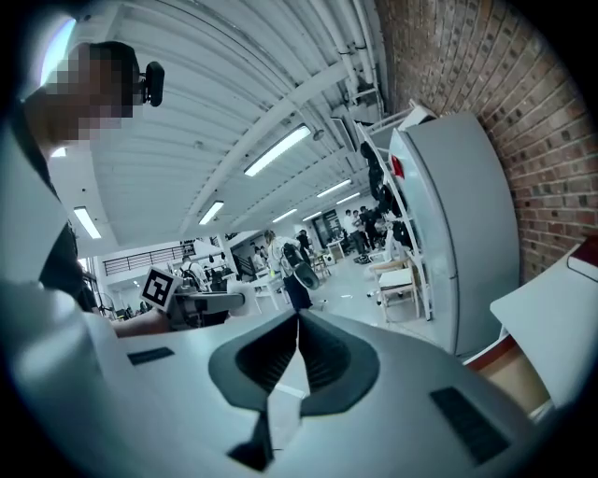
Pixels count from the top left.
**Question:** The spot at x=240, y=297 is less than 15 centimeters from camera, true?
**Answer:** nope

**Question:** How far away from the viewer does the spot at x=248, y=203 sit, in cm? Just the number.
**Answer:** 396.1

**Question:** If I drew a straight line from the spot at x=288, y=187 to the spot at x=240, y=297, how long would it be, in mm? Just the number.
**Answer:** 3789

